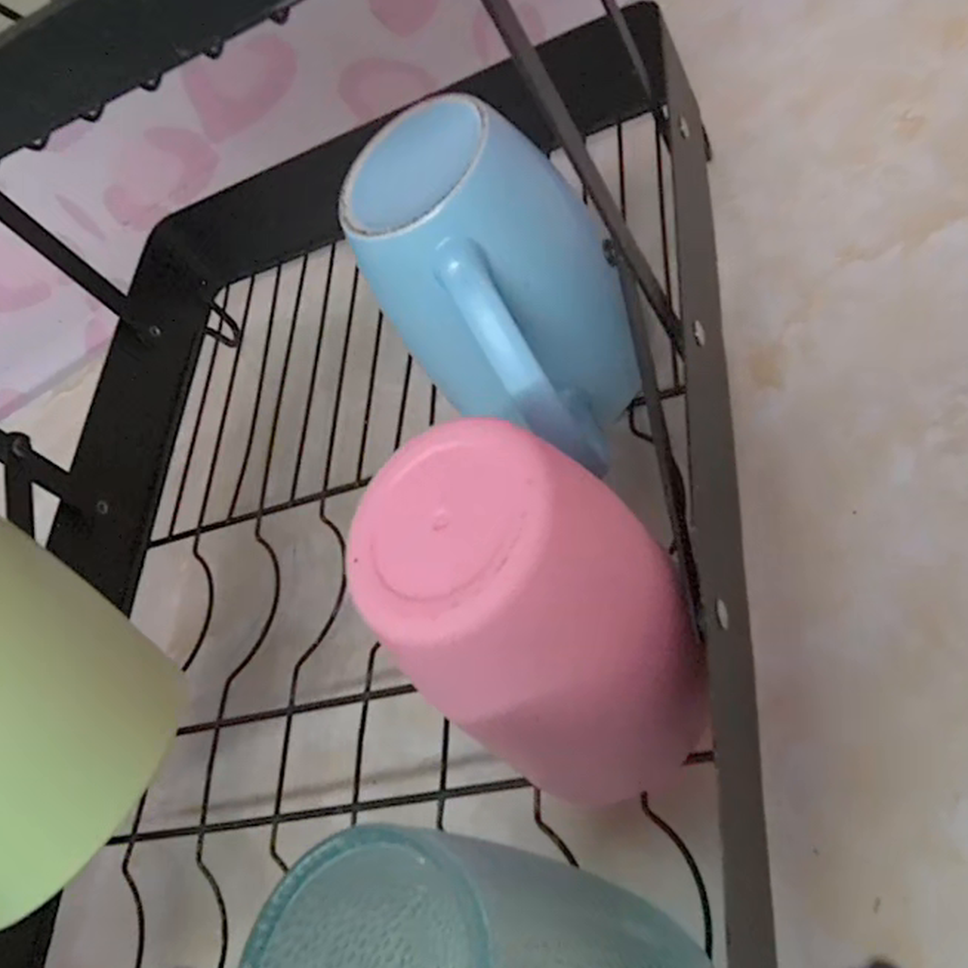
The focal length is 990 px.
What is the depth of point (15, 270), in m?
0.615
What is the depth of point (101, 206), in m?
0.596
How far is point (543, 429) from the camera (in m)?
0.311
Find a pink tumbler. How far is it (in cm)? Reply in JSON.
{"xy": [515, 588], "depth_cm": 22.6}
